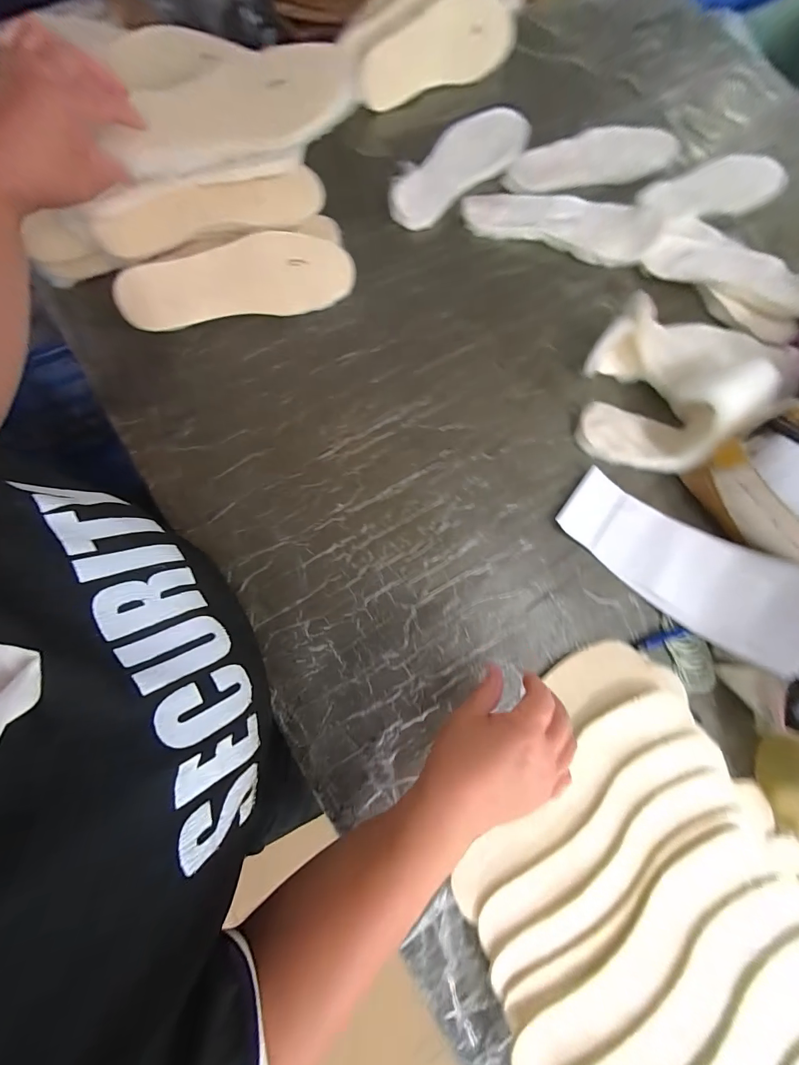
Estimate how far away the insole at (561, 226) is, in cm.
54.5
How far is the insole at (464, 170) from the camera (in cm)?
56.5
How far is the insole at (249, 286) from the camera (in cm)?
47.1
